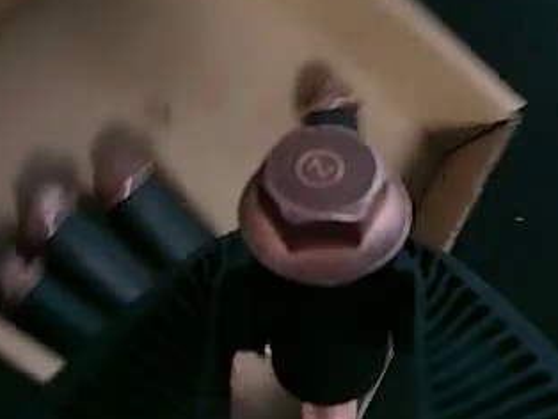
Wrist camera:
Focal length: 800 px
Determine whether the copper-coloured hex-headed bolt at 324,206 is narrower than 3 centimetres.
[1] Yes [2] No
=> 1
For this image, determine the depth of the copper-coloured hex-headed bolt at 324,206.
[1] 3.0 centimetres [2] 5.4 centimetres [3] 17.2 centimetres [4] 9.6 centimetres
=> 4
